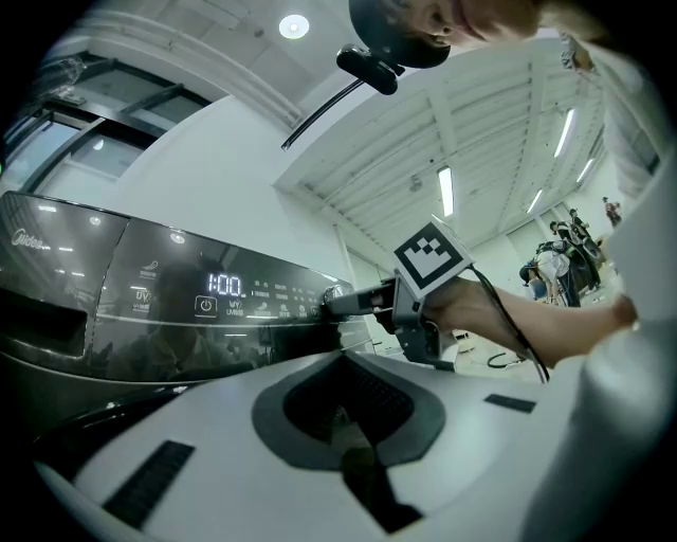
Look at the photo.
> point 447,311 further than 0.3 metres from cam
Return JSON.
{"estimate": false}
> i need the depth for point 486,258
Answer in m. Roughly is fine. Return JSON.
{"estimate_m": 4.6}
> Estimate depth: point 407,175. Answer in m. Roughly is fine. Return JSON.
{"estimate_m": 2.1}
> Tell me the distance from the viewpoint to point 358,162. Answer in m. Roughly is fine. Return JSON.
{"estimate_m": 1.9}
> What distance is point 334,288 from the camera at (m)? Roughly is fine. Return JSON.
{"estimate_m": 0.3}
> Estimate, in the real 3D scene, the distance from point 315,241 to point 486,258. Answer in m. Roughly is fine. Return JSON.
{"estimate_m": 6.2}
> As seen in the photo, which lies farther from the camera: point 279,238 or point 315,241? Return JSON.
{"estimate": "point 315,241"}
